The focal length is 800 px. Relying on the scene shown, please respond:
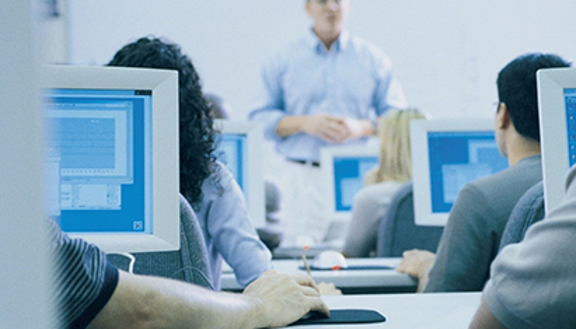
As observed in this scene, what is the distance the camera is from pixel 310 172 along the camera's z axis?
4.39m

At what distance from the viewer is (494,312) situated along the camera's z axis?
32.1 inches

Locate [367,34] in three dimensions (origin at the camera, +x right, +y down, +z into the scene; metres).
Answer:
(0.57, -0.92, 5.66)

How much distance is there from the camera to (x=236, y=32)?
5622mm

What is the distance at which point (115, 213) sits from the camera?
1290 mm

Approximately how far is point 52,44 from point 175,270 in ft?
2.92

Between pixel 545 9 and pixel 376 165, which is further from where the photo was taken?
pixel 545 9

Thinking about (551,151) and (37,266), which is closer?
(37,266)

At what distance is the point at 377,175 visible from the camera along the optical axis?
330cm

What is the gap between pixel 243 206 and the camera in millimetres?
1775

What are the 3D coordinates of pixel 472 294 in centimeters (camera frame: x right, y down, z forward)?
(32, 22, 136)

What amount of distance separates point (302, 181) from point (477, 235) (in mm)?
2684

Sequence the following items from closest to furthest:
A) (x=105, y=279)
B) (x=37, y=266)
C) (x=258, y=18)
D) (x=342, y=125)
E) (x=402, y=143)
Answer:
(x=37, y=266)
(x=105, y=279)
(x=402, y=143)
(x=342, y=125)
(x=258, y=18)

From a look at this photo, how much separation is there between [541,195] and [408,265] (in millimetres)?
725

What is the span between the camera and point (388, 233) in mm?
2610

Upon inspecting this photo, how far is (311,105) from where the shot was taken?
4824 millimetres

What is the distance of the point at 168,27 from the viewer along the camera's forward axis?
568 cm

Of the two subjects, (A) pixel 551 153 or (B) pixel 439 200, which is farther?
(B) pixel 439 200

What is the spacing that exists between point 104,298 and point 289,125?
12.2 ft

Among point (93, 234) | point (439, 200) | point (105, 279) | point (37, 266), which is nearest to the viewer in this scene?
point (37, 266)

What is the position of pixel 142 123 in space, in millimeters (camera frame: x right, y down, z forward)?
(-234, -65, 1299)

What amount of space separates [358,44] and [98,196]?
3756mm

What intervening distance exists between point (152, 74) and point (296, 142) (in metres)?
3.24
